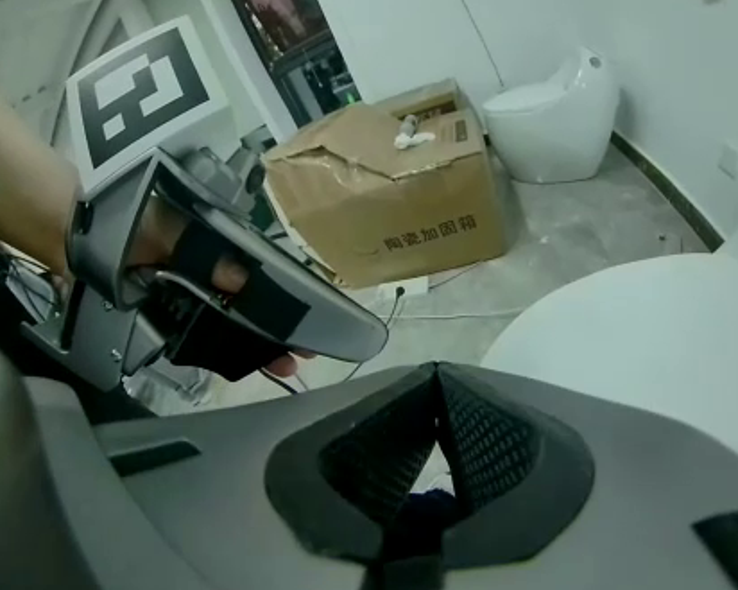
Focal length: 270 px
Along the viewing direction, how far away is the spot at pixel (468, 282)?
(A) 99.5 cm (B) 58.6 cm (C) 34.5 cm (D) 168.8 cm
A
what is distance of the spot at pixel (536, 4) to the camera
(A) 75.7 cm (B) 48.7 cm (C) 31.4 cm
A
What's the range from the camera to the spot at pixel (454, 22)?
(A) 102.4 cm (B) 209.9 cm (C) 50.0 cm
A
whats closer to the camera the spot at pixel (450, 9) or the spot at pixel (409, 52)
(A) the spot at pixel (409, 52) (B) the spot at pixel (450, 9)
B
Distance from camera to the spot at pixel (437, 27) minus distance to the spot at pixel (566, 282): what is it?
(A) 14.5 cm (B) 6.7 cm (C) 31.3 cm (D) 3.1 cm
C
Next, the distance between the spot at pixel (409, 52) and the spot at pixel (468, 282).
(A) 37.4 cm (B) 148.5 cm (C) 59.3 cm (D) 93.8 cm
B
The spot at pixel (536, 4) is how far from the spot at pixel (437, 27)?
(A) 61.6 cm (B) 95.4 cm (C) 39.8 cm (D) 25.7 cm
A
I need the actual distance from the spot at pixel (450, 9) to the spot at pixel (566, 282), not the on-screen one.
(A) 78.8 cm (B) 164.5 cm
B
